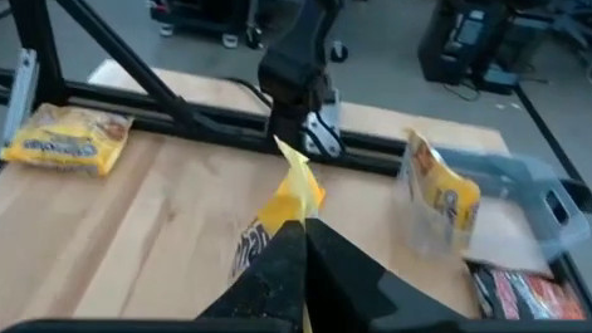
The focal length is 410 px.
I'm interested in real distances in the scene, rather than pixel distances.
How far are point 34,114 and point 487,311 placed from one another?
62.1 centimetres

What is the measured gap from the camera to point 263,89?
0.557 m

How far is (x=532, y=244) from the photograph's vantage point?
562 millimetres

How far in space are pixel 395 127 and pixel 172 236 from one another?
440mm

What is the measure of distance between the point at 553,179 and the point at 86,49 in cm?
248.5

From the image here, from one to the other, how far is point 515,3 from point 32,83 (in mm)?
2853

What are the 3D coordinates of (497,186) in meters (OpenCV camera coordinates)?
(0.298, 0.030, 0.633)

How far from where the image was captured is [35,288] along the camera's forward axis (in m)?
0.389

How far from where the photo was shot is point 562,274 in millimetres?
519

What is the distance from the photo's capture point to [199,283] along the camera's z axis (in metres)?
0.431

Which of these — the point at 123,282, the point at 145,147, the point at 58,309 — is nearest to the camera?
the point at 58,309

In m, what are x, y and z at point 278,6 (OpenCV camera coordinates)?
(-0.146, -1.250, 3.168)

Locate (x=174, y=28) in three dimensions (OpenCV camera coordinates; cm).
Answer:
(-84.7, -95.6, 272.8)

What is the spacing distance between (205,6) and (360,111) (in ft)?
7.420

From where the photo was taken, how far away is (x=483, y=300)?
45.9 centimetres

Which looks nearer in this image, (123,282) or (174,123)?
(123,282)

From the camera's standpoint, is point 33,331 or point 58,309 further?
point 58,309

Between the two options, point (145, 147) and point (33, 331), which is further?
point (145, 147)

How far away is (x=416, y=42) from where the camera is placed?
3268 mm

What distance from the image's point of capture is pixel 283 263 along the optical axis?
77 millimetres

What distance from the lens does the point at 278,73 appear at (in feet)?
1.704

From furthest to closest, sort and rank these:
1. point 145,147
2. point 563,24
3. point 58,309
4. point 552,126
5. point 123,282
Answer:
point 563,24 > point 552,126 > point 145,147 > point 123,282 > point 58,309

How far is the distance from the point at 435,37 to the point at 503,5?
41.9 cm
